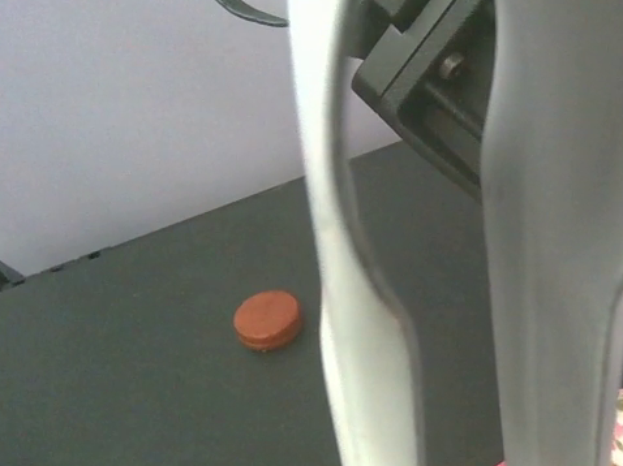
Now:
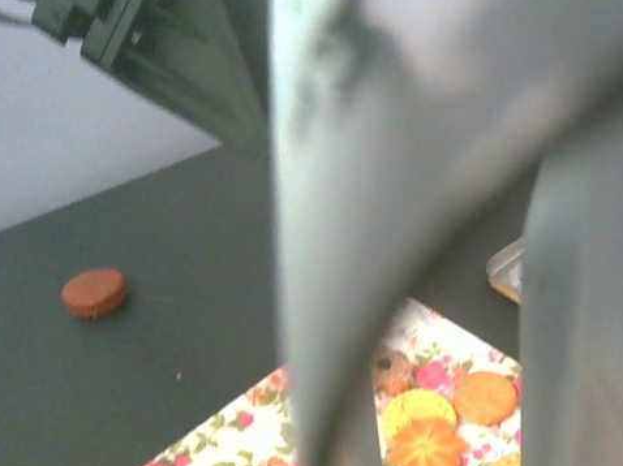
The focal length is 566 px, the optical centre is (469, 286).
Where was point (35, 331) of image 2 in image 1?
[204, 360]
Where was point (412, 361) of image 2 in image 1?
out of view
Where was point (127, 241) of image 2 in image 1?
[306, 255]
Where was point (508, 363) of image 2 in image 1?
out of view
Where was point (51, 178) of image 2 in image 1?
[239, 168]
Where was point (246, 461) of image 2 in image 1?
out of view
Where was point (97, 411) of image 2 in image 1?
out of view
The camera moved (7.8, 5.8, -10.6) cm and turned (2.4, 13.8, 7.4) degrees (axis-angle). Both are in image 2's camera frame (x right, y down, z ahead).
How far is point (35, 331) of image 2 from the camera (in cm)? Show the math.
In image 1: (204, 360)
Lens distortion: small
Without the rotation = (204, 360) rotated by (-2.4, -13.8, -7.4) degrees = (26, 447)
Shift in y = 447 - 331 = 116 px
Pixels from centre = 447 - 286 = 161 px
Depth = (focal length * move down - pixels from centre * move ahead) / shift = (566 * 5.8 - 161 * (-10.6)) / 116 = (3282.8 - (-1706.6)) / 116 = 4989.4 / 116 = 43.0 cm
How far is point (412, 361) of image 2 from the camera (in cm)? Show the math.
In image 1: out of view, so can't triangulate
Depth by eye ~ 40.6 cm
